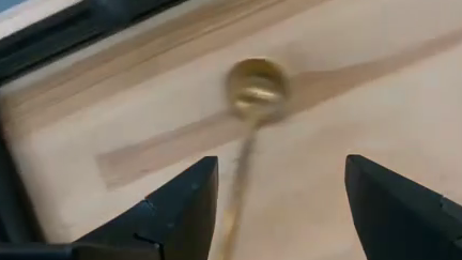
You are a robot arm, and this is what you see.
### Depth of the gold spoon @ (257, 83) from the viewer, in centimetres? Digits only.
21

